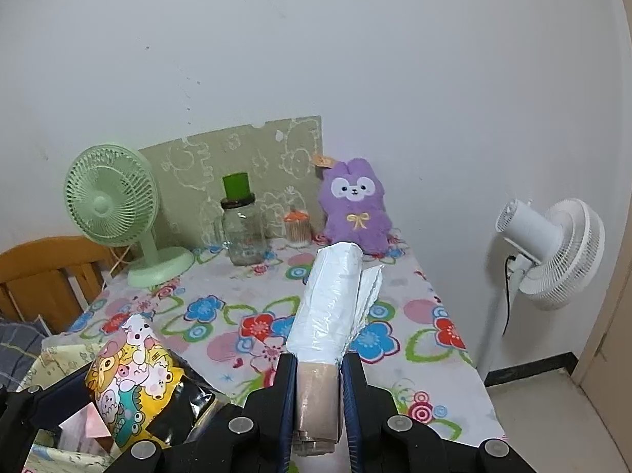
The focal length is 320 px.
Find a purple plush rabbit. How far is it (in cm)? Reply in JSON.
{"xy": [350, 197], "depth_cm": 62.6}
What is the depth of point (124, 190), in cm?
48.5
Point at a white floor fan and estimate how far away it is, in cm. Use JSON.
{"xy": [561, 243], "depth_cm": 56.3}
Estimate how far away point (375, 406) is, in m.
0.088
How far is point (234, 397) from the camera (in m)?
0.355
